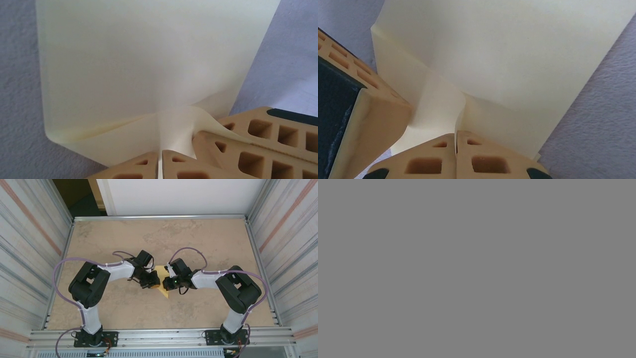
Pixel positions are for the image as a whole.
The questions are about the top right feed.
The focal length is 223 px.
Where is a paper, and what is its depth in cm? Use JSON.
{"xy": [515, 24], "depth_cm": 8.5}
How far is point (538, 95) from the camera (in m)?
0.081
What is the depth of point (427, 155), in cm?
7.2
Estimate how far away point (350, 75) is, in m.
0.069
